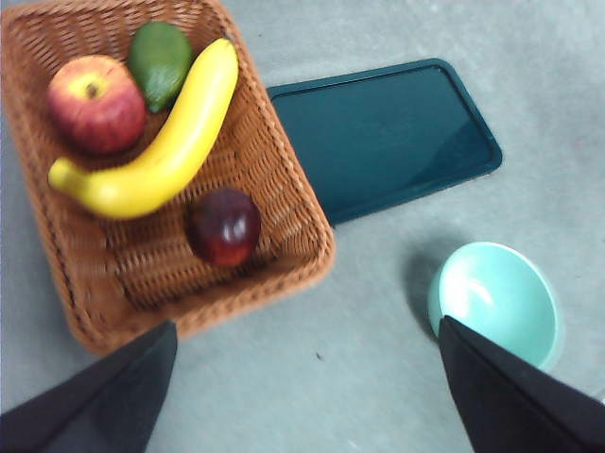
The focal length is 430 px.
Kindly provide the distance between the dark green tray at column 382, row 136 and the brown wicker basket at column 302, row 213. (Unit: meters) Return JSON. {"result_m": 0.172}
How much distance separates the camera from the green fruit at column 160, row 59 (meters)? Return JSON. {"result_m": 0.360}
Under 0.24 m from the camera, the dark green tray at column 382, row 136? Return JSON. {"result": false}
What's the camera's distance to the point at column 550, row 244 (meters)? Return JSON. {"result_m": 0.493}
I want to know how far the point at column 357, row 310 is from the camera. (Unit: meters) Return JSON. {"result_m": 0.398}
What distance separates the brown wicker basket at column 302, row 213 from the camera (meters)? Return JSON. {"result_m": 0.359}
Estimate, in the real 3D scene, the distance from the green fruit at column 160, row 59 to the yellow banana at column 161, row 156. (Unit: meters) Return JSON. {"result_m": 0.086}
